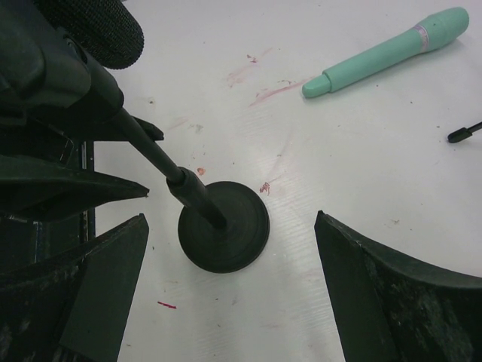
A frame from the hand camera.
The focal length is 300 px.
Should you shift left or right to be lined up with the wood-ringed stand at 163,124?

I can't see the wood-ringed stand here.

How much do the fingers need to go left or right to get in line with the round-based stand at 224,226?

1.5 cm to the left

